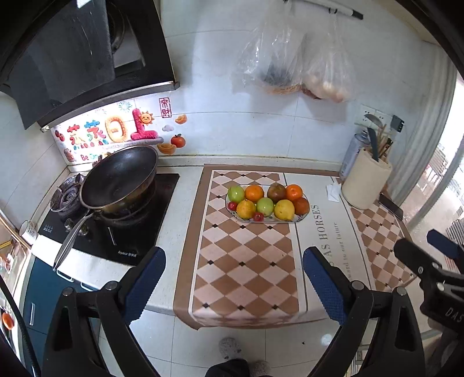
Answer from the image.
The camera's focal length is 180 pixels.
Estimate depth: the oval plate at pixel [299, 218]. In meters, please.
~0.538 m
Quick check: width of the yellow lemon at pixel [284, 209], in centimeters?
~6.3 cm
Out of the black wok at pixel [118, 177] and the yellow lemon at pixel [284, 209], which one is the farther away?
the black wok
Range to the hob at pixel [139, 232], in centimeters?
~50.7 cm
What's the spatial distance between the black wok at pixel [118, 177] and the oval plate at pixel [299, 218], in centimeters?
~66.9 cm
